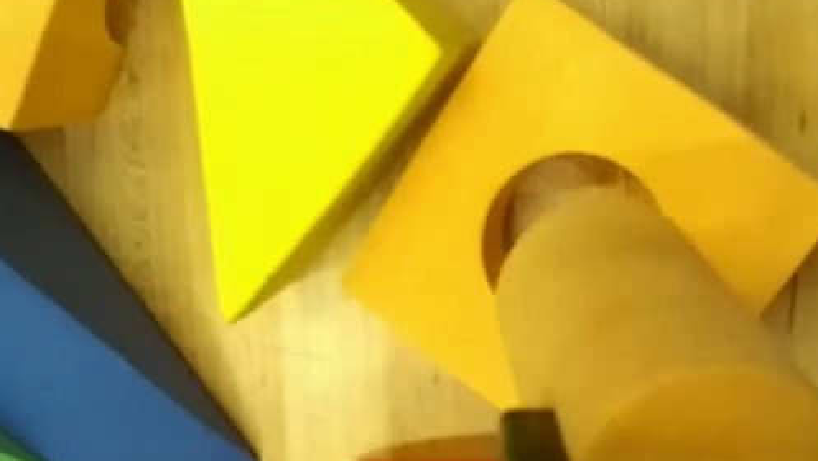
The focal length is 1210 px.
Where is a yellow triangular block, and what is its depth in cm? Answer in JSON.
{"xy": [323, 53], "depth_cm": 23.0}
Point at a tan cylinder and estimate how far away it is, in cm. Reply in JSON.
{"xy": [705, 437], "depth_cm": 14.8}
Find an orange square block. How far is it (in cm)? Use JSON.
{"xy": [558, 94], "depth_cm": 23.7}
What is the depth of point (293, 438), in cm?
29.6
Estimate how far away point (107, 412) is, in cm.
28.2
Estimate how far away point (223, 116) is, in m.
0.238
